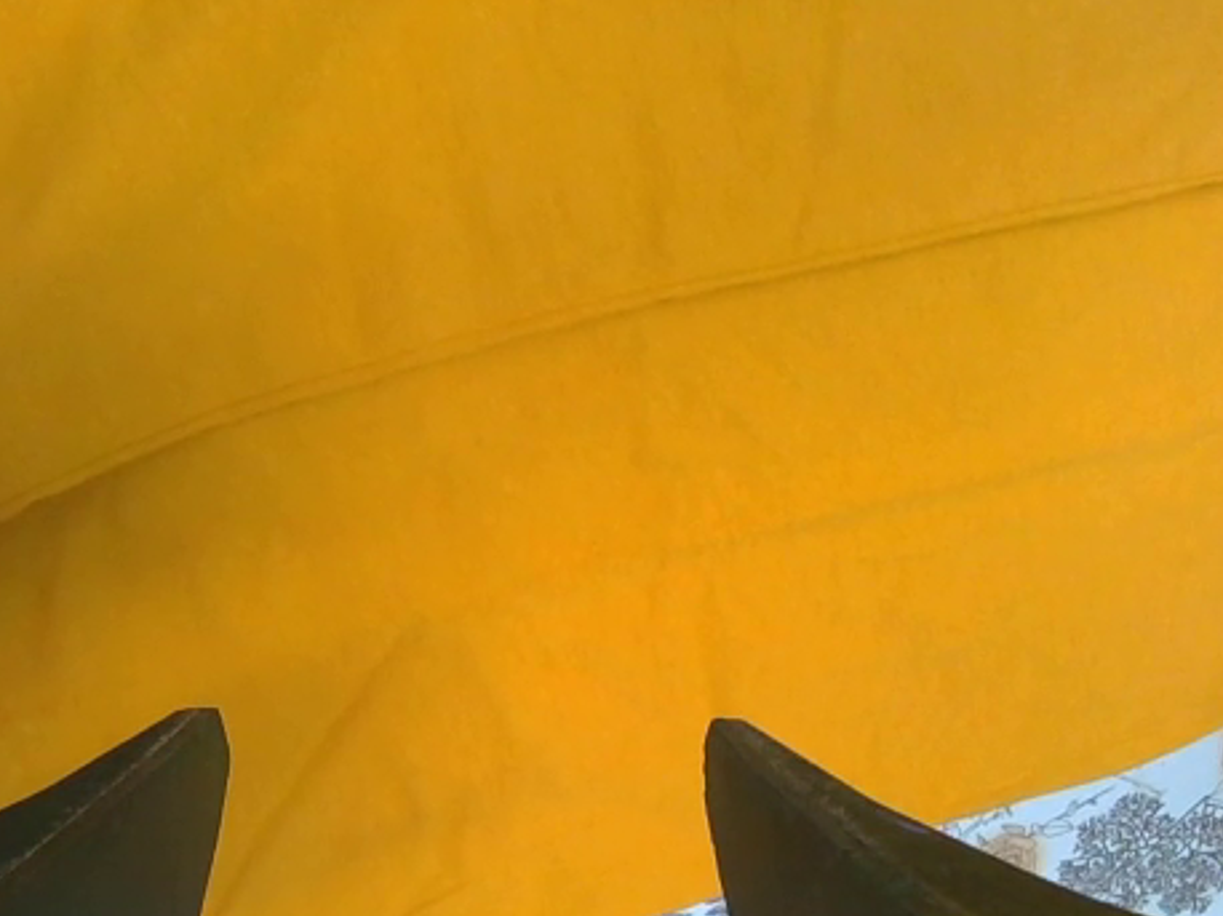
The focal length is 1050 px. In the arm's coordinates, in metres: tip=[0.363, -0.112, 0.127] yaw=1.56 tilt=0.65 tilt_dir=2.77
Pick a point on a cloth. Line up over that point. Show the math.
Cloth: at (618, 356)
Spot straight below the gripper: (351, 571)
Error right in the image: about 0.063 m
Error up in the image: about 0.049 m
Image right, in the arm's axes = (cos(yaw), sin(yaw)) = (cos(1.56), sin(1.56)) = (0.011, 1.000)
Image up, in the arm's axes = (-sin(yaw), cos(yaw)) = (-1.000, 0.011)
Move = error right * image right + error up * image up = 0.063 * (0.011, 1.000) + 0.049 * (-1.000, 0.011) = (-0.048, 0.064) m
Target = tip + move = (0.363, -0.112) + (-0.048, 0.064) = (0.315, -0.048) m
Distance to move = sqrt((-0.048)^2 + 0.064^2) = 0.080 m
Lined up to begin with (within 0.02 m)? 0.080 >= 0.02, so no
